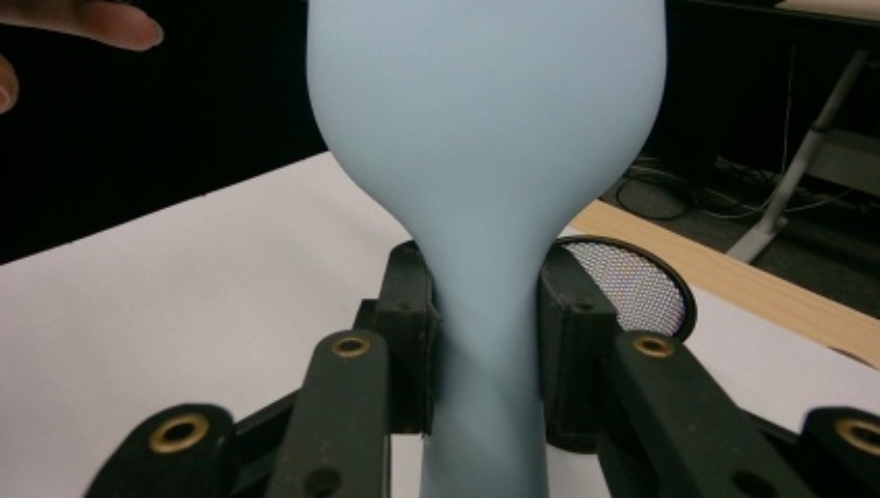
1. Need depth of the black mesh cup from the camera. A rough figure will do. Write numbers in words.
two hundred sixty millimetres
